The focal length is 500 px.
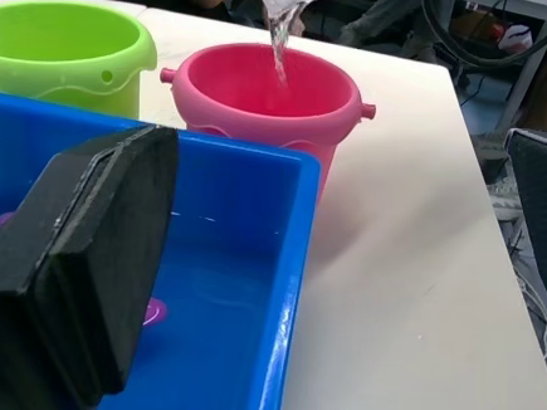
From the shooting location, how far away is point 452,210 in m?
0.37

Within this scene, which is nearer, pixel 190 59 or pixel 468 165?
pixel 190 59

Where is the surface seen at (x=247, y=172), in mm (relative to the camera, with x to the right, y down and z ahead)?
(-14, -17, 264)

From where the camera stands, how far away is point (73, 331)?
0.07m

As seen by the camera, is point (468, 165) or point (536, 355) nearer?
point (536, 355)

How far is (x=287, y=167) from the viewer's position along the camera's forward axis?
0.850 ft

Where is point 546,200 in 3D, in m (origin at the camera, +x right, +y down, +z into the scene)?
(0.047, -0.001, 0.082)

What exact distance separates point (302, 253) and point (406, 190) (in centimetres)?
20.1

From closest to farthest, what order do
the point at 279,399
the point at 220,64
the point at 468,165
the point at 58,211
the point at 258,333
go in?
the point at 58,211 < the point at 279,399 < the point at 258,333 < the point at 220,64 < the point at 468,165

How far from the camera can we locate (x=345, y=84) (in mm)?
317

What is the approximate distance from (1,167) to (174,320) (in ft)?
0.44

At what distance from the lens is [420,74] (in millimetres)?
577

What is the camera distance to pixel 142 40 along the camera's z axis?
12.56 inches

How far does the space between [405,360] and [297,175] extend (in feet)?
0.37

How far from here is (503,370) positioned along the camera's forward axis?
0.27 meters

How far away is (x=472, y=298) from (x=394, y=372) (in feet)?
0.27

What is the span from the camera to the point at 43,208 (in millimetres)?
65

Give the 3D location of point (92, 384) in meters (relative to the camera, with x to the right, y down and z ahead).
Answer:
(-0.024, 0.024, 0.071)

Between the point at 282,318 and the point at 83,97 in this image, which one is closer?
the point at 282,318

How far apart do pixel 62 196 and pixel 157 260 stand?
0.03 m

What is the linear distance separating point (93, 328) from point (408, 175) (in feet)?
1.20

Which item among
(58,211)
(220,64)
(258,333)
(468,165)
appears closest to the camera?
(58,211)

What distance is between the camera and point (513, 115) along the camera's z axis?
5.565 feet
